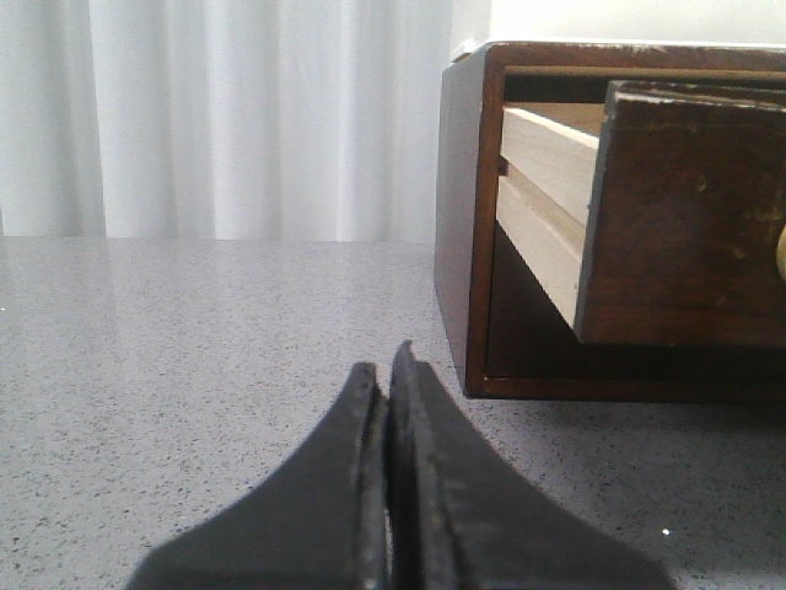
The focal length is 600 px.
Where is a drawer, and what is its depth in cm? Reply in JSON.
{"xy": [612, 197], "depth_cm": 17.7}
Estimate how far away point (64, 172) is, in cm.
78.4
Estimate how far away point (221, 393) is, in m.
0.383
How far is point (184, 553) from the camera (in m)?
0.053
